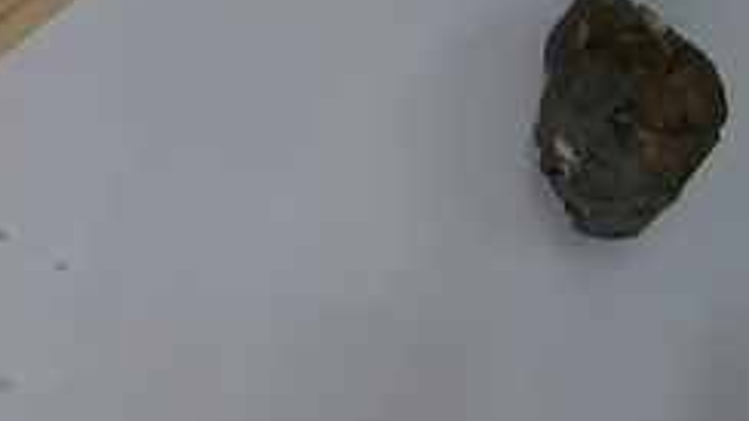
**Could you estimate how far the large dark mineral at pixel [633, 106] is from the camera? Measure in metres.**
0.129 metres

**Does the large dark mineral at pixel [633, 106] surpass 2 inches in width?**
No

